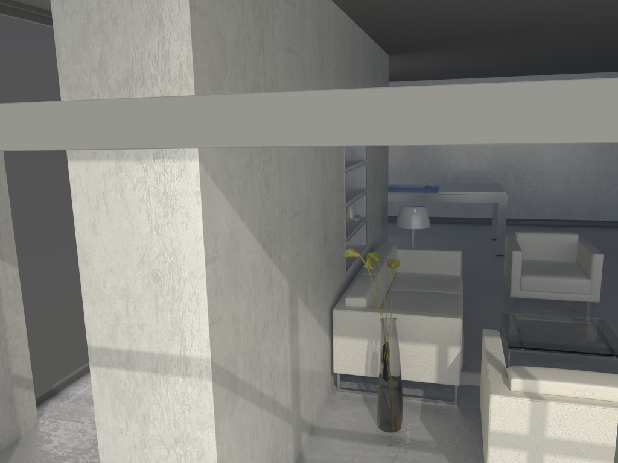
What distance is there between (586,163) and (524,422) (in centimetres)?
772

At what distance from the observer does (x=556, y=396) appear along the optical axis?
7.44 feet

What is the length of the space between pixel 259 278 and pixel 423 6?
231 centimetres

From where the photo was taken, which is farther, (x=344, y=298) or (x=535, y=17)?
(x=535, y=17)

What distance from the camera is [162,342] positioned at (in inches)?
72.2

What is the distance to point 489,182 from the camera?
30.4 feet

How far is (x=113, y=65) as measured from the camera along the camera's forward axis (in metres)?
1.68

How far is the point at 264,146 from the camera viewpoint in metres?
0.50

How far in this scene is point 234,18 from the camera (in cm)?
189

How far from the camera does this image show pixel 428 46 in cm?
525

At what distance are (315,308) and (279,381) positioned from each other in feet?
2.21

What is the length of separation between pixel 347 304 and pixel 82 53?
2.28 metres

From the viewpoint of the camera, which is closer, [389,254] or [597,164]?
[389,254]

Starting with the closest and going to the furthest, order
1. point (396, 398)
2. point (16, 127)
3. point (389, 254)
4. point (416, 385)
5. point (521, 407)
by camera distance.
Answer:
point (16, 127)
point (521, 407)
point (396, 398)
point (416, 385)
point (389, 254)

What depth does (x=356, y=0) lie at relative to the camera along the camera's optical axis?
329 cm

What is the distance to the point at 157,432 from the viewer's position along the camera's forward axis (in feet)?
6.27

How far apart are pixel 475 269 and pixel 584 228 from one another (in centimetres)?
354

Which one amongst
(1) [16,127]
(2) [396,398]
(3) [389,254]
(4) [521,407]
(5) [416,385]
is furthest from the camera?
(3) [389,254]

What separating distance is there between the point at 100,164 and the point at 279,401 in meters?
1.39

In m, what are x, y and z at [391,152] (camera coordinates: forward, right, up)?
(9.62, 1.48, 1.43)

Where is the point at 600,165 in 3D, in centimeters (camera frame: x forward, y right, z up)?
(875, 477, 108)

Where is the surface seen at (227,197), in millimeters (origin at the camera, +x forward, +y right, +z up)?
(1881, -287, 120)

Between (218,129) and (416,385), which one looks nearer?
(218,129)
